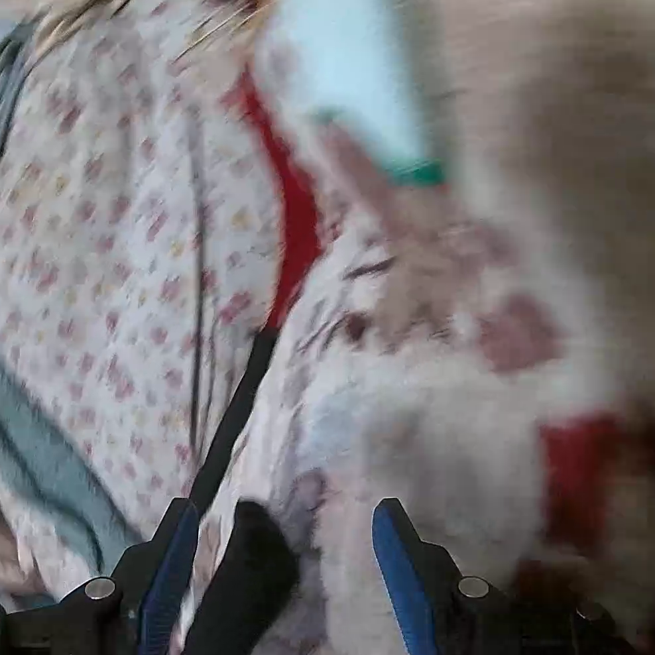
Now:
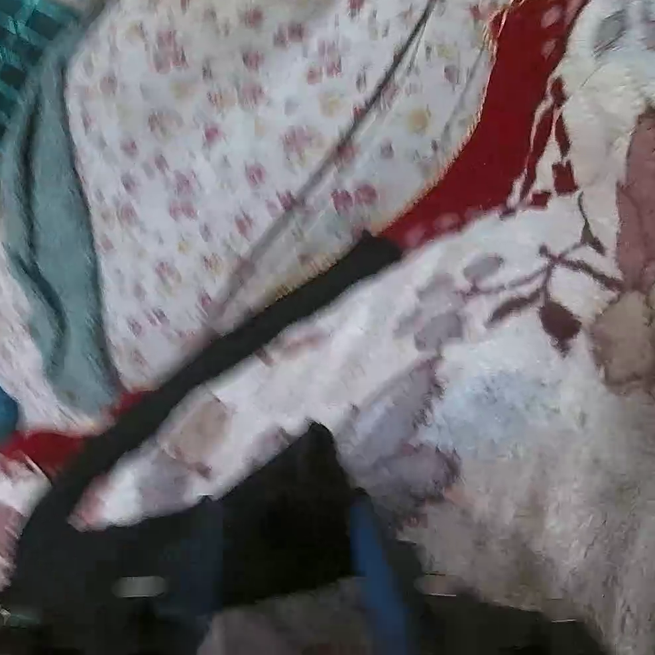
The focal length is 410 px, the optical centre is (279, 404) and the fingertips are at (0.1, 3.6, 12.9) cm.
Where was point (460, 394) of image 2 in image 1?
[311, 425]
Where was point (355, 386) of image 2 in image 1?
[270, 459]
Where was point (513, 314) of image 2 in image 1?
[333, 338]
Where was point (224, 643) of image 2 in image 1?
out of view
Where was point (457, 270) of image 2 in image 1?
[302, 330]
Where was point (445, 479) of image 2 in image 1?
[319, 489]
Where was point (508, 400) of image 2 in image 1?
[336, 409]
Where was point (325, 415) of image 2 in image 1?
[261, 490]
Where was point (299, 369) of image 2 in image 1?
[242, 467]
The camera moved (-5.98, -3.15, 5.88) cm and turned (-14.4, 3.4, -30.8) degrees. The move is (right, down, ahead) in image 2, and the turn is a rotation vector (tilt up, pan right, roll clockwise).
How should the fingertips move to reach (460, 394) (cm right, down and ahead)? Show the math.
Same point in image 1: (311, 425)
Lens distortion: too large to triangulate
Estimated depth ≈ 14.9 cm
Right of the camera ≈ 7.1 cm
Down from the camera ≈ -0.4 cm
Offset = (right, down, depth) − fingertips = (7.1, -0.4, 14.9) − (0.1, 3.6, 12.9) = (7.0, -4.0, 2.0) cm
Would the fingertips close on that exact spot? no
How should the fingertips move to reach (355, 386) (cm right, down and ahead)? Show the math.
Same point in image 1: (270, 459)
Lens distortion: small
Without the rotation = (270, 459) rotated by (14.4, -3.4, 30.8) degrees = (247, 341)
Parallax in x = 247 − 355 = -108 px
Pixels from centre = 247 − 279 = -32 px
Depth = (focal length × move right − pixels from centre × move ahead) ÷ parallax = (410 × (-5.98) − (-32) × 5.88) ÷ (-108) = (-2451.8 − (-188.16)) ÷ (-108) = -2263.64 ÷ (-108) = 21.0 cm
Right of the camera = (x − centre x) × depth ÷ focal length = (355 − 279) × 21.0 ÷ 410 = 3.9 cm
Down from the camera = (y − centre y) × depth ÷ focal length = (386 − 404) × 21.0 ÷ 410 = -0.9 cm
Offset = (right, down, depth) − fingertips = (3.9, -0.9, 21.0) − (0.1, 3.6, 12.9) = (3.8, -4.5, 8.1) cm
Would the fingertips close on that exact spot? no
